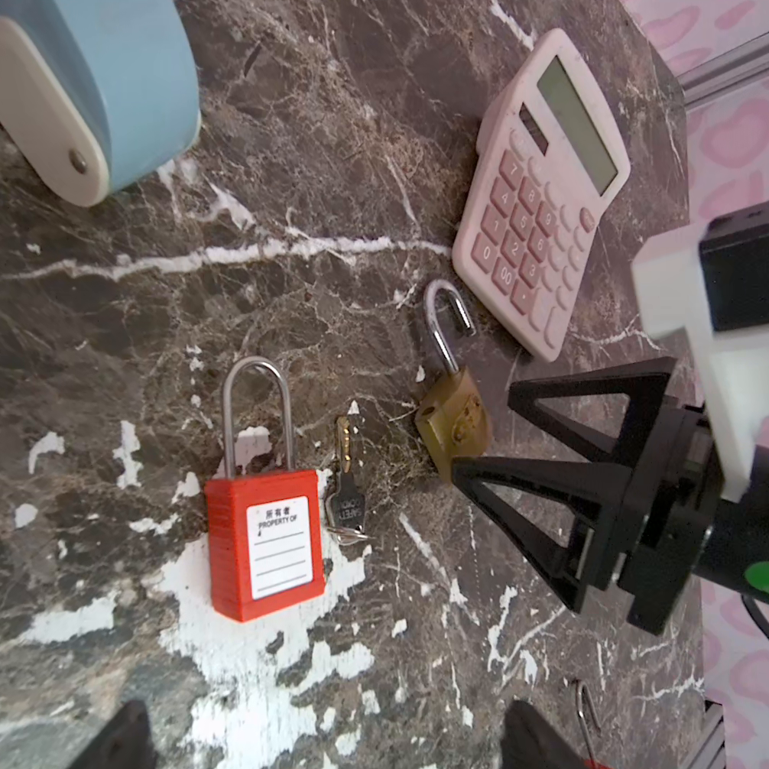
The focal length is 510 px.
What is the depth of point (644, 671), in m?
0.47
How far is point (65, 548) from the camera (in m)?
0.16
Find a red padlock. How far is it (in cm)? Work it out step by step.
Location: (268, 575)
Edges: (205, 491), (318, 484)
Apparent size = sqrt((318 - 205)^2 + (491 - 484)^2) = 113 px
Real size ≈ 4.2 cm
Distance from the camera = focal length * real size / apparent size = 510 * 4.2 / 113 = 19.0 cm
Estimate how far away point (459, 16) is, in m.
0.30
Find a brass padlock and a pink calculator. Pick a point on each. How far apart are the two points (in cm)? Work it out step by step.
Brass padlock: pixel (452, 422), depth ≈ 25.9 cm
Pink calculator: pixel (549, 144), depth ≈ 31.5 cm
Gap in the image plane ≈ 17.7 cm
Depth gap = 31.5 - 25.9 = 5.6 cm
Straight-line distance = sqrt(gap in the image plane^2 + depth gap^2) = sqrt(17.7^2 + 5.6^2) = 18.6 cm
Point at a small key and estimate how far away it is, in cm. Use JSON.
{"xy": [345, 504], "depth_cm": 22.9}
